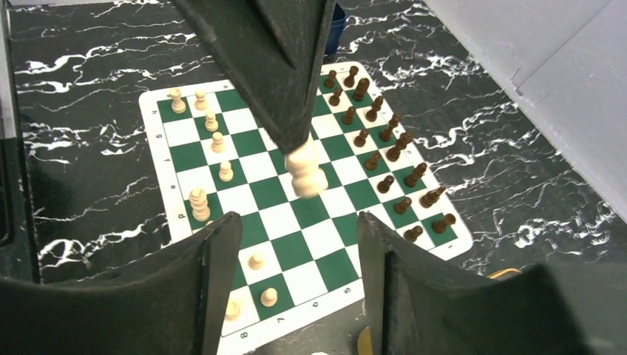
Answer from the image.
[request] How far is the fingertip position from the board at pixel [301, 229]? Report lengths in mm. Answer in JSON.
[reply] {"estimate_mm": 216}
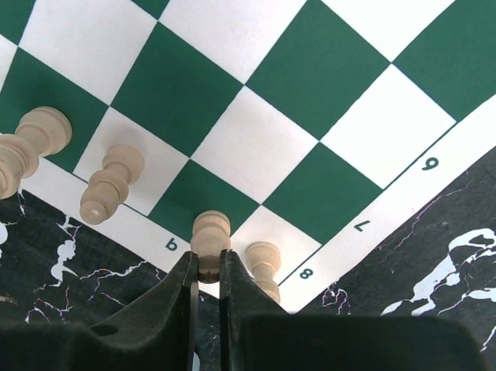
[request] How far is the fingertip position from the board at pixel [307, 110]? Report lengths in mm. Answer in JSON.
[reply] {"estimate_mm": 69}
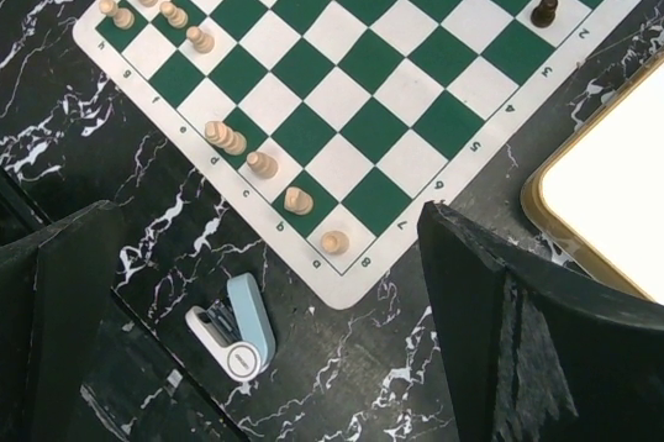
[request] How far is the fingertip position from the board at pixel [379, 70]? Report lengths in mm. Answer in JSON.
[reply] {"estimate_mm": 271}
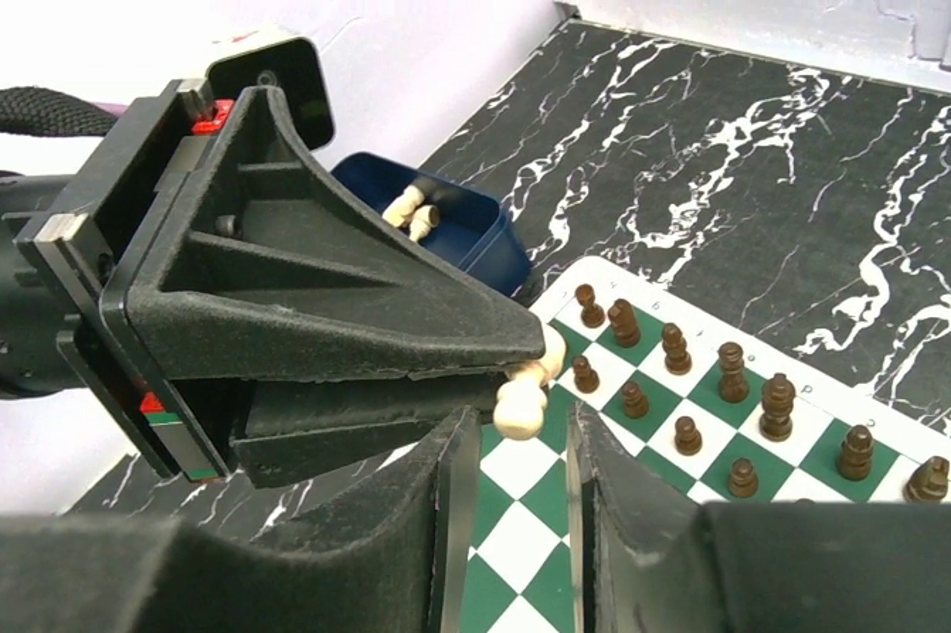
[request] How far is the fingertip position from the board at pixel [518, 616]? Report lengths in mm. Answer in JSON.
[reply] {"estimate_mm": 219}
